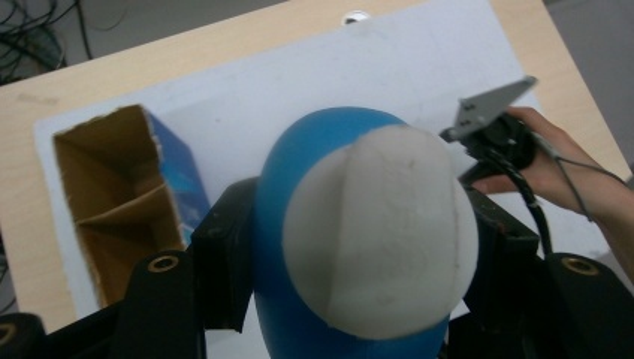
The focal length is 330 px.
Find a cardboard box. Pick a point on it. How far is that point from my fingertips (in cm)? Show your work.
Where the fingertips would meet: pixel (344, 201), depth ≈ 11.4 cm
Cardboard box: pixel (133, 186), depth ≈ 48.6 cm
Forward = object depth - fingertip depth = 48.6 - 11.4 = 37.2 cm
Right of the fingertips ≈ -28.6 cm
Down from the fingertips ≈ 0.2 cm
Distance = √(forward² + right² + down²) = √(37.2² + (-28.6)² + 0.2²) = 46.9 cm
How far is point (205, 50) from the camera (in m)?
0.55
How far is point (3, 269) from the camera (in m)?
1.13
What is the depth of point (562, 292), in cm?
6.0
